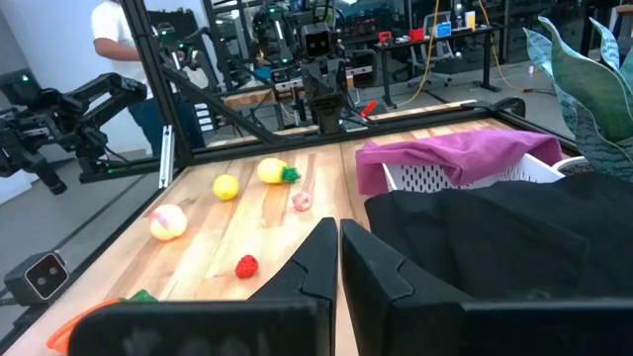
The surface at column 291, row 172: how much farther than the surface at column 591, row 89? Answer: 13.1 inches.
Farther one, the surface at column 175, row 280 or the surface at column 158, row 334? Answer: The surface at column 175, row 280.
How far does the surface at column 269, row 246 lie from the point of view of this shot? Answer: 17.8 inches.
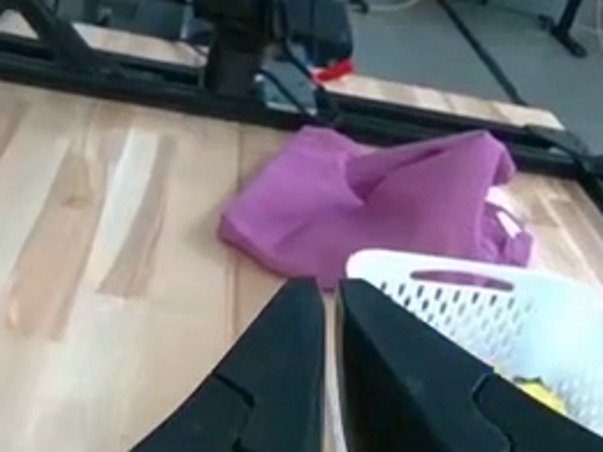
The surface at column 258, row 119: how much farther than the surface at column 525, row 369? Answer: 9.9 inches.
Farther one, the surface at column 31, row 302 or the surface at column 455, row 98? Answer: The surface at column 455, row 98.
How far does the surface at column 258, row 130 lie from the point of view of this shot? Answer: 28.9 inches.
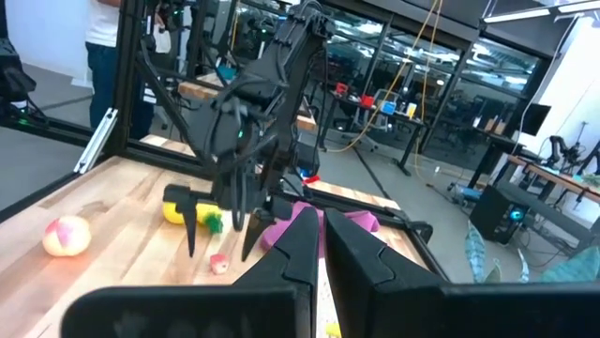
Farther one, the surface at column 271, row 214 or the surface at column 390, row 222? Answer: The surface at column 390, row 222.
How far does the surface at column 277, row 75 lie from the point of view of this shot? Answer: 16.9 inches.
